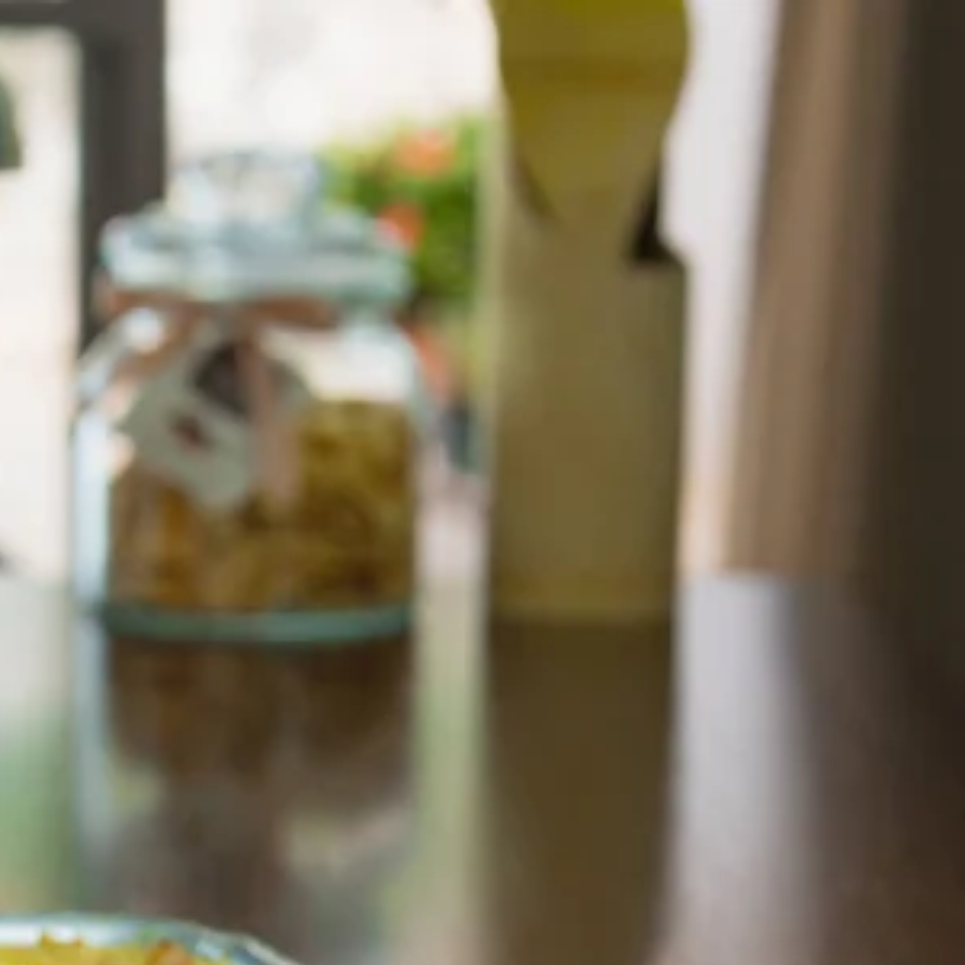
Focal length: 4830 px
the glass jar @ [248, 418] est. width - 14 centimeters
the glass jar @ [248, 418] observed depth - 197 centimeters
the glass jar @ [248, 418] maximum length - 20 centimeters
